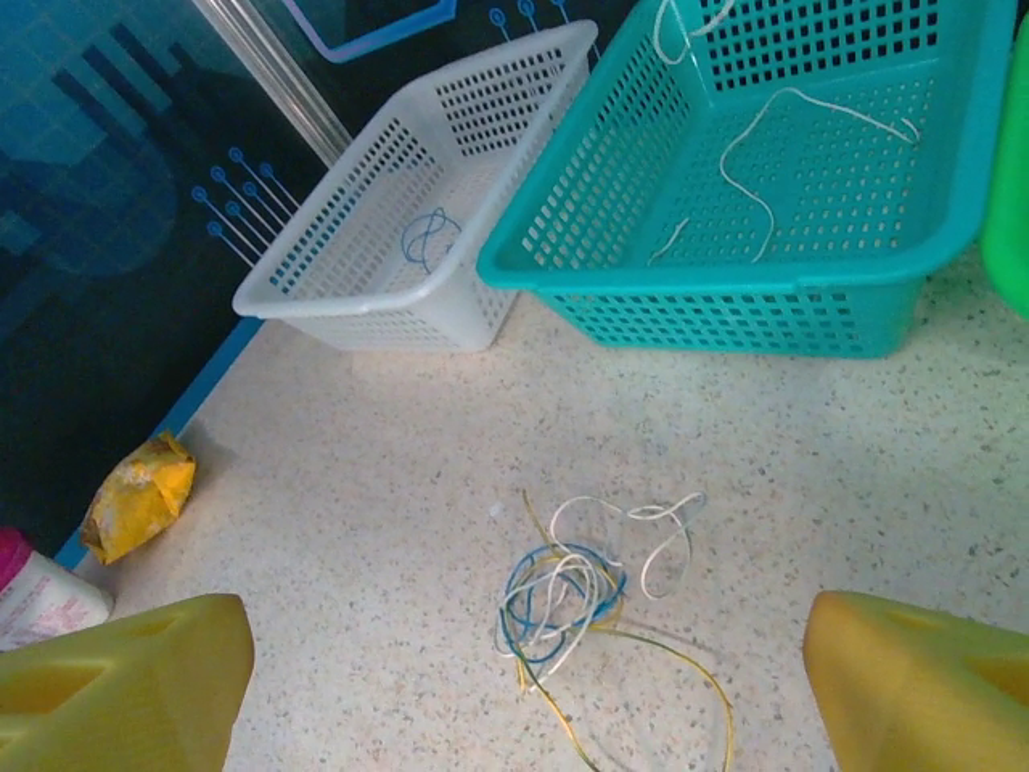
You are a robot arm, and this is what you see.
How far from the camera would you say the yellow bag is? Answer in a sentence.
Looking through the camera, the yellow bag is about 563 mm away.
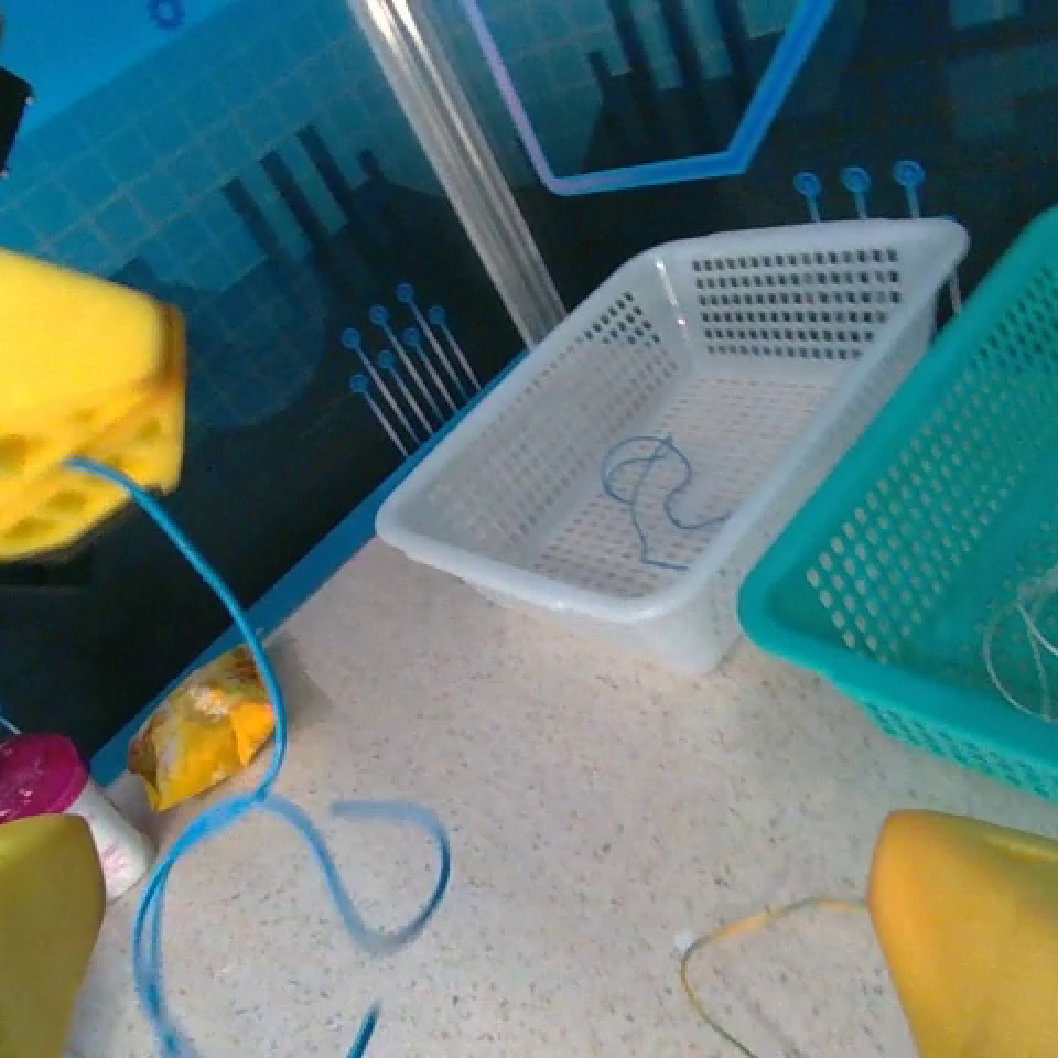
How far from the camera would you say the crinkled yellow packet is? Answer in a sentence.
Looking through the camera, the crinkled yellow packet is about 606 mm away.
